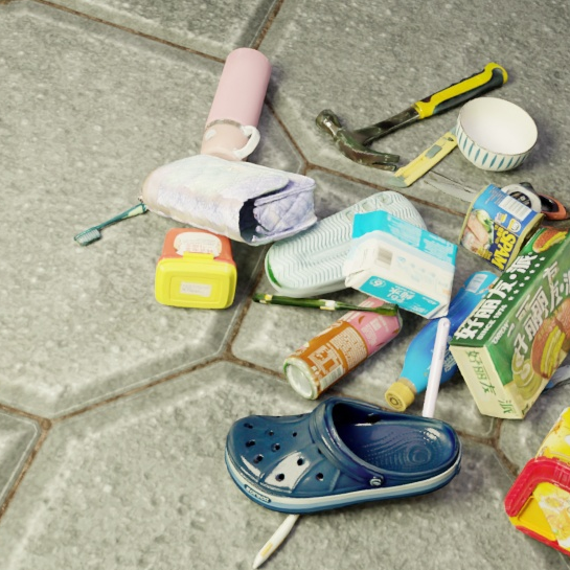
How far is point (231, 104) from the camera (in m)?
1.261
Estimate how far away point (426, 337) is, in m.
1.115
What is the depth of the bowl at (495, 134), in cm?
137.3
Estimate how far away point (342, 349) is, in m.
1.089
